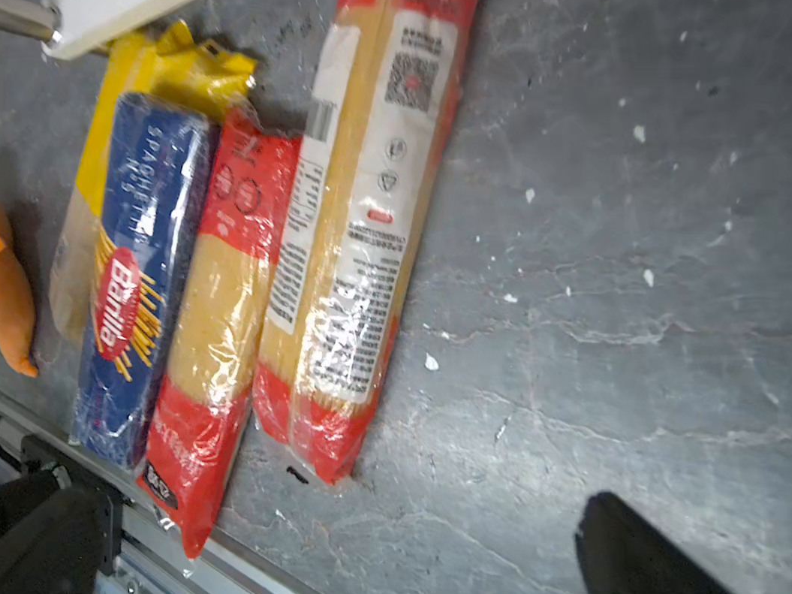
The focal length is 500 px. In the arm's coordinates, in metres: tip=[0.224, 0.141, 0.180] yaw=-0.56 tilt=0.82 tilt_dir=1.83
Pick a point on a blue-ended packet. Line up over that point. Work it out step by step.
Blue-ended packet: at (162, 138)
Spot straight below the gripper: (564, 356)
Gap right in the image ≈ -0.232 m
Gap up in the image ≈ 0.114 m
Image right, in the arm's axes = (cos(yaw), sin(yaw)) = (cos(-0.56), sin(-0.56)) = (0.847, -0.531)
Image up, in the arm's axes = (-sin(yaw), cos(yaw)) = (0.531, 0.847)
Move = gap right · image right + gap up · image up = -0.232 · (0.847, -0.531) + 0.114 · (0.531, 0.847) = (-0.136, 0.220) m
New position = tip + move = (0.224, 0.141) + (-0.136, 0.220) = (0.088, 0.361) m
Distance to move = √((-0.136)² + 0.220²) = 0.259 m
Already lined up (within 0.02 m)? 0.259 ≥ 0.02, so no
